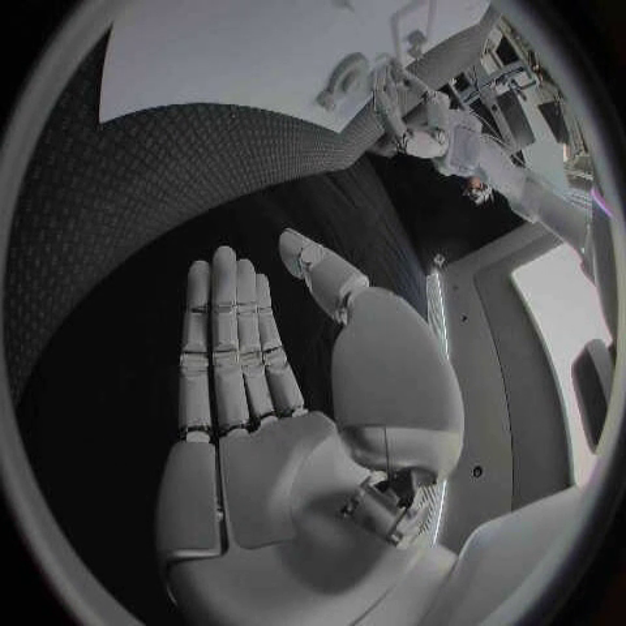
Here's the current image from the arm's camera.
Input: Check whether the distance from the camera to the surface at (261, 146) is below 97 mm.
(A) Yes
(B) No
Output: (B)
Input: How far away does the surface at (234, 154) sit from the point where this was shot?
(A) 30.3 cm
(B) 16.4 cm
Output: (B)
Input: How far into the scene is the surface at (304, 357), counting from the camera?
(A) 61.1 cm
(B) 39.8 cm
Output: (A)
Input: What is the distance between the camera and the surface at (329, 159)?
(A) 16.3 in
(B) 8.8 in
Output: (A)
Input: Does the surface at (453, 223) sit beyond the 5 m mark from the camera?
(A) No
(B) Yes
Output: (A)
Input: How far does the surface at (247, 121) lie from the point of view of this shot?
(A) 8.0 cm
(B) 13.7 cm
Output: (B)
